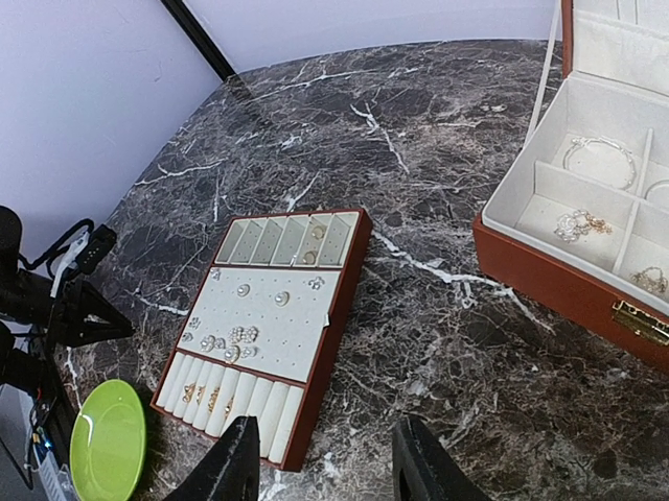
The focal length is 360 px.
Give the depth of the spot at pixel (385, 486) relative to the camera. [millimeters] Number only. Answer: 189
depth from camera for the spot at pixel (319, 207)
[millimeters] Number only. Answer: 359
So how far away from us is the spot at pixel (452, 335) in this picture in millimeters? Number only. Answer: 228
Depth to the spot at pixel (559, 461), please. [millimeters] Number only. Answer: 151
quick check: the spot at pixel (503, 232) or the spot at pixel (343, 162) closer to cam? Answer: spot at pixel (503, 232)
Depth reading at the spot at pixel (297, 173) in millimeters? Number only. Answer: 408
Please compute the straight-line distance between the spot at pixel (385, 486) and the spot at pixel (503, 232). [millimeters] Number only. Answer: 171
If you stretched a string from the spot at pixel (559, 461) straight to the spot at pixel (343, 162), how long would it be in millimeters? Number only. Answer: 338
